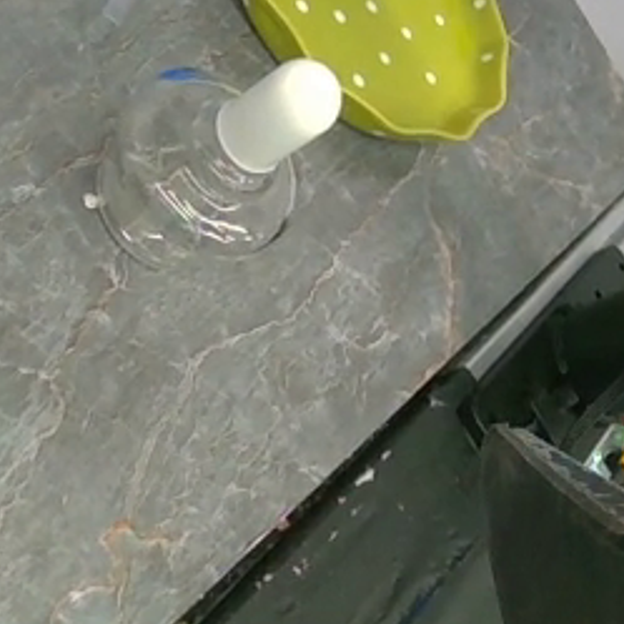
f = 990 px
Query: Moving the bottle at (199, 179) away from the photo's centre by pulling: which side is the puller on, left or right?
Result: left
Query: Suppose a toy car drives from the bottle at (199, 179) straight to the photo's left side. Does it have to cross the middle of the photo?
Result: no
